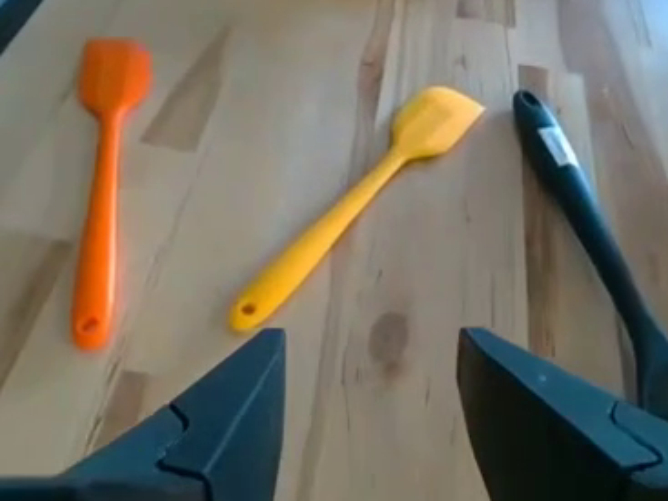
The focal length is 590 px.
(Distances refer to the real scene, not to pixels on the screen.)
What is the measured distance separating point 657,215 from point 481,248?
112 mm

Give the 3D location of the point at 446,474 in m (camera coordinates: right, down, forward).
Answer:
(0.046, 0.090, 0.238)

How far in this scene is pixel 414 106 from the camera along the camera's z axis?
1.150ft

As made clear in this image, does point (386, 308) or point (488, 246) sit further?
point (488, 246)

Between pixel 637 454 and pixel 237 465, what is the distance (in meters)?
0.043

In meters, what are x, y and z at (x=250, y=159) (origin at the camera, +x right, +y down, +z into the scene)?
(-0.046, -0.050, 0.321)

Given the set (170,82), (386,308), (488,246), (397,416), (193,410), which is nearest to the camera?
(193,410)

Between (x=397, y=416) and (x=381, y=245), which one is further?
(x=381, y=245)

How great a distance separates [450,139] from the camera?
1.113ft

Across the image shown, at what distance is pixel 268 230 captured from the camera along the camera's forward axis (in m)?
0.296

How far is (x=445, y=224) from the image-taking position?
0.310 m

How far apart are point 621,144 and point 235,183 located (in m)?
0.236

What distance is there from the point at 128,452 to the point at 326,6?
1.302 ft

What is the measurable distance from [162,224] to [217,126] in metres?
0.074

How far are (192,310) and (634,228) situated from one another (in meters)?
0.241

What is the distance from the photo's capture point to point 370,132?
1.127ft

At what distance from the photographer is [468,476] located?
23.9cm

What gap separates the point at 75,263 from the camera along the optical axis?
272 millimetres

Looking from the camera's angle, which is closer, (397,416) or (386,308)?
(397,416)

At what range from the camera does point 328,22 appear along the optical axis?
1.303 feet

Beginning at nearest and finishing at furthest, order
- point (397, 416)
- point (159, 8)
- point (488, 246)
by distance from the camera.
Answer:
point (397, 416)
point (488, 246)
point (159, 8)

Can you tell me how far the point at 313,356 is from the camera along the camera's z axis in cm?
26.0

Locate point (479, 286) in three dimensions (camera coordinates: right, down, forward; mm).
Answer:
(72, 18, 291)
